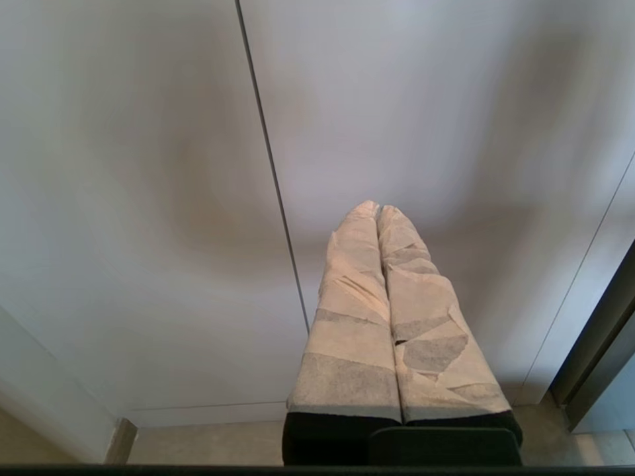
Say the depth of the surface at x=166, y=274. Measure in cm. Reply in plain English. It's roughly 64.5 cm from the lens.
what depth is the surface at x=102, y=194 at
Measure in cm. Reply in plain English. The depth is 53.7 cm.
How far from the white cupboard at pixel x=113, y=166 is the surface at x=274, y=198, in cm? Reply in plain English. Approximately 19.0 cm.
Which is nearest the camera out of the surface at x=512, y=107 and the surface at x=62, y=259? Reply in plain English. The surface at x=512, y=107 is nearer.
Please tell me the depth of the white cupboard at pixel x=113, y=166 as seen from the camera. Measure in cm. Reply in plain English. The white cupboard at pixel x=113, y=166 sits about 51.0 cm away.
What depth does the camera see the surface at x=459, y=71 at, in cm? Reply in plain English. About 44.3 cm from the camera.
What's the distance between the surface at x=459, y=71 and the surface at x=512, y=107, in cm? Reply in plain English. 8.1 cm or so.
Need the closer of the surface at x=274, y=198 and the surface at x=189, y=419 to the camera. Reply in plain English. The surface at x=274, y=198 is in front.
